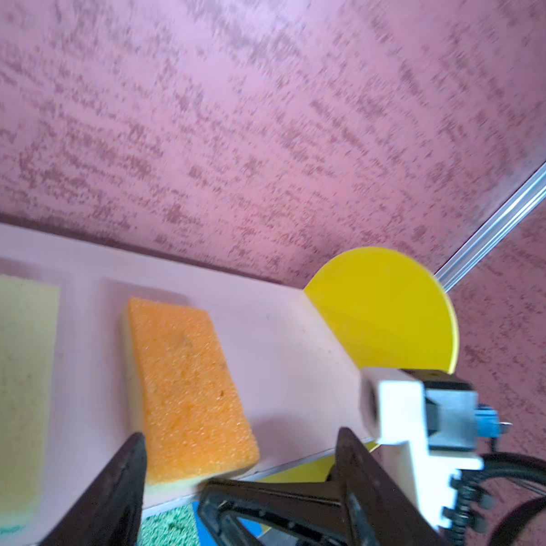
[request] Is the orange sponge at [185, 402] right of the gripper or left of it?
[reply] Left.
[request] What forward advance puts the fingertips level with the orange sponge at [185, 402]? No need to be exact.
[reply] 7 cm.
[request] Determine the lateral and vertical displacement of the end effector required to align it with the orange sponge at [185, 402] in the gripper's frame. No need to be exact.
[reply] 3 cm to the left, 6 cm down.
